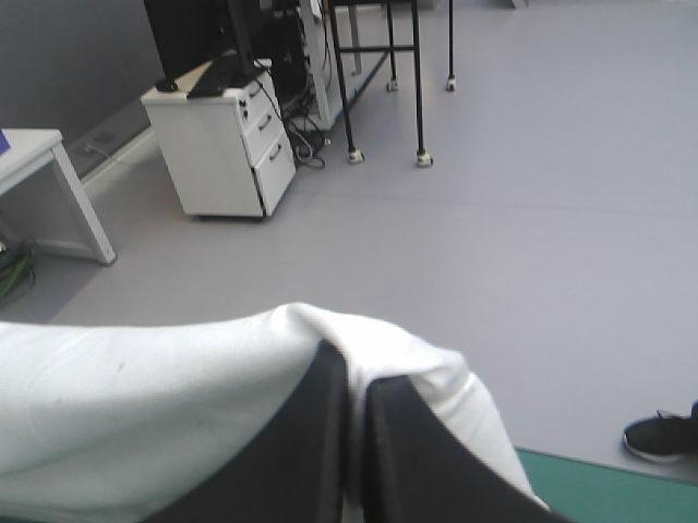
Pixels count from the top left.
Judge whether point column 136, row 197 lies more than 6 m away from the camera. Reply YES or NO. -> NO.
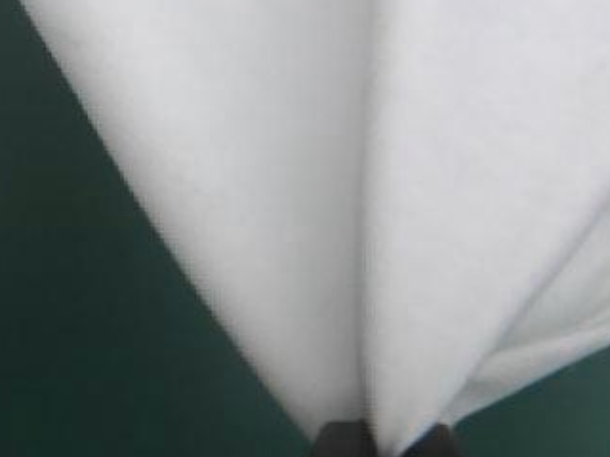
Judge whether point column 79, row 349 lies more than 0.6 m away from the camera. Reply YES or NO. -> NO.
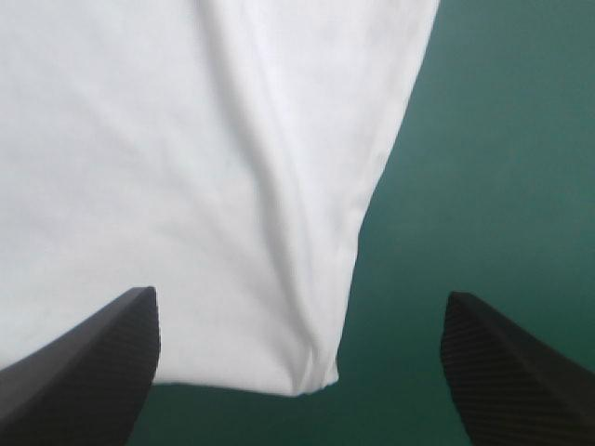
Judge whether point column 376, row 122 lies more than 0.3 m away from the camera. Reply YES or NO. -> NO.
